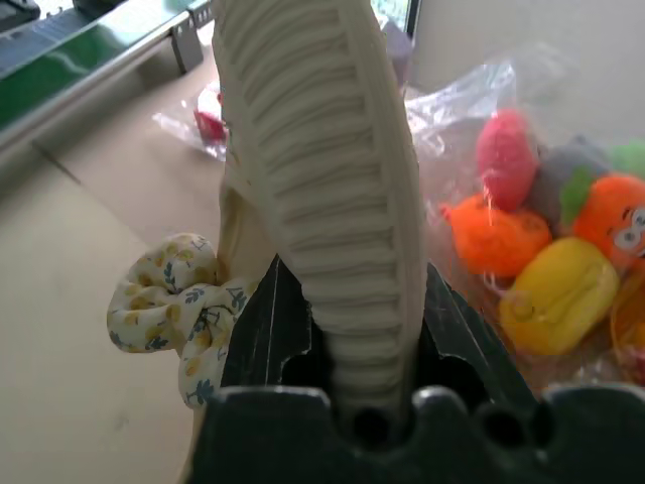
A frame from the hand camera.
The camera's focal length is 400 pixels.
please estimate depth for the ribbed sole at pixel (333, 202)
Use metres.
0.059 m

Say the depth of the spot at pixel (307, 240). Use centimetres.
6.2 cm

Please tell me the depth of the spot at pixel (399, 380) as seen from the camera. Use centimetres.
6.2 cm

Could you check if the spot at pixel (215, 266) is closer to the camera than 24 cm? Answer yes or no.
Yes

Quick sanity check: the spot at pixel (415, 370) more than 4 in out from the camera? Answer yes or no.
No

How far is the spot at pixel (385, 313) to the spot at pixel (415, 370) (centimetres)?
1.2 cm

